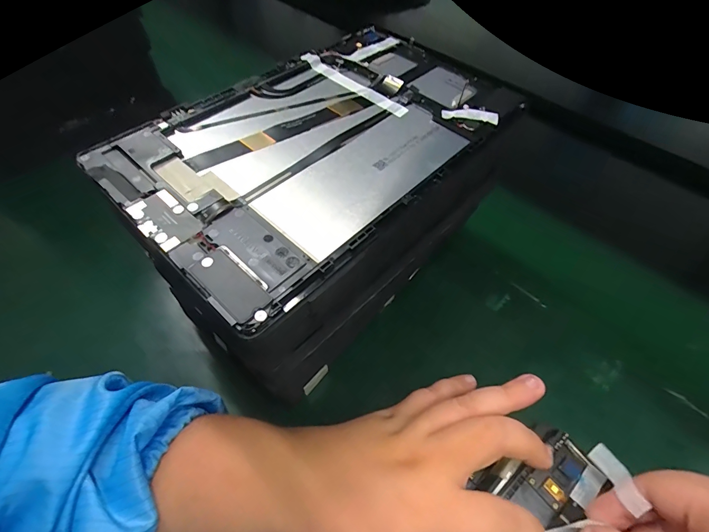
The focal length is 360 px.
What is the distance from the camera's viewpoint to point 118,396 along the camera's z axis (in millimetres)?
193

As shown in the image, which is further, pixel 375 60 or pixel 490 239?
pixel 490 239

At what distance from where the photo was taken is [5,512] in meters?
0.154

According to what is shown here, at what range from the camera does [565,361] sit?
0.285 m

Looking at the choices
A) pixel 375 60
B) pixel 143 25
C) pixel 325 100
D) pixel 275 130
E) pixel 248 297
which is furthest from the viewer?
pixel 143 25

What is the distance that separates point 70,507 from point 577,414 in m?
0.310

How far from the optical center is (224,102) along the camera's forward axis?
0.743 ft

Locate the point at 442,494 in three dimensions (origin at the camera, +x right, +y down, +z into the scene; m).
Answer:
(0.039, 0.103, 0.161)

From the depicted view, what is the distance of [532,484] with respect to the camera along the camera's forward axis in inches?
7.64

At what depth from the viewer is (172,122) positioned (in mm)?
207

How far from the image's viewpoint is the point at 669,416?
0.870ft

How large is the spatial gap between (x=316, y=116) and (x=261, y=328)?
0.477ft

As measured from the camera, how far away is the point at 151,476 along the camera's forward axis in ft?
0.582

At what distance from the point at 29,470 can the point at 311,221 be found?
0.167m

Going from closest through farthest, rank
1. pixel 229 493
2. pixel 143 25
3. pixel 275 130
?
pixel 229 493 < pixel 275 130 < pixel 143 25

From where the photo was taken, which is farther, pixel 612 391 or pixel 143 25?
pixel 143 25

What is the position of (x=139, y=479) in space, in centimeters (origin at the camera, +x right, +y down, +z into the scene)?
(-10.0, 9.9, 16.6)

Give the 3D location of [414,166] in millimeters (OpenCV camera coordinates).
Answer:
(34, -56, 203)

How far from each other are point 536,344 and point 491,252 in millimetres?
94

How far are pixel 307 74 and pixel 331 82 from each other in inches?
0.81

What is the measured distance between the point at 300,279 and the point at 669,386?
314 mm

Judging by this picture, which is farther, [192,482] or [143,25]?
[143,25]

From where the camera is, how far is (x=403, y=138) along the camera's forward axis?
21.6 cm
